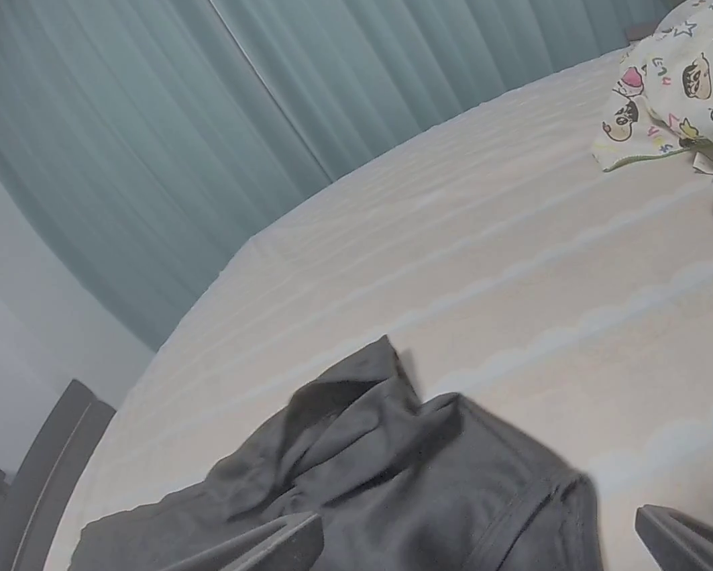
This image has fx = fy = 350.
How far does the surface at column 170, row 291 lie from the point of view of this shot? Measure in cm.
201.1
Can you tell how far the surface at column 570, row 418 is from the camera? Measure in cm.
11.8
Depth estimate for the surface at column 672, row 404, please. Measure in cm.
9.1
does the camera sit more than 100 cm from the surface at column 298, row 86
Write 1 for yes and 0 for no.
1
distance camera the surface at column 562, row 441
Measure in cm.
11.3
